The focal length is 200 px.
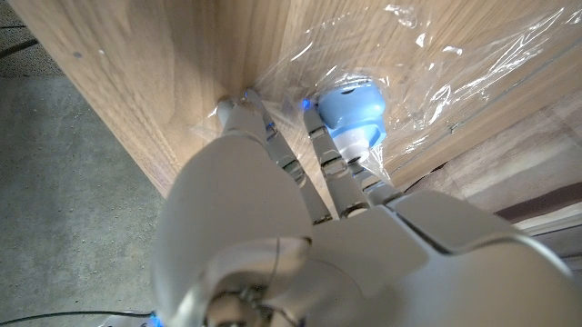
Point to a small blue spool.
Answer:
[353,109]

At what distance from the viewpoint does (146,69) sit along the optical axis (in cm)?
8.8

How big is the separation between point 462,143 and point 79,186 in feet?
3.745

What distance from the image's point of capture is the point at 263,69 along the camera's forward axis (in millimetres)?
104

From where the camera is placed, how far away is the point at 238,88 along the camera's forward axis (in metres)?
0.110

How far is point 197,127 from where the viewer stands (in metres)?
0.124

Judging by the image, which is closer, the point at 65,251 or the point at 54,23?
the point at 54,23

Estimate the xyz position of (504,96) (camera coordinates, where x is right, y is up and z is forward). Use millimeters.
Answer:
(226, 69, 210)

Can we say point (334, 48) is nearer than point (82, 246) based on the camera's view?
Yes

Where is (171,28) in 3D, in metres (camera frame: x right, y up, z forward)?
(-0.045, 0.050, 0.078)

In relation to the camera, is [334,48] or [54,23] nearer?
[54,23]

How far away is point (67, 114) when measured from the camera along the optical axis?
84.9 cm

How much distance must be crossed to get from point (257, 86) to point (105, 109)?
0.074 m

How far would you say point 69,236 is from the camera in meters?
0.697

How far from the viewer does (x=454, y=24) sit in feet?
0.382

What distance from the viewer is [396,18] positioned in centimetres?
10.3

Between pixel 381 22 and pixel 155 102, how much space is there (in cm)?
12.0

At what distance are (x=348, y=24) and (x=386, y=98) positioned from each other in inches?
2.99
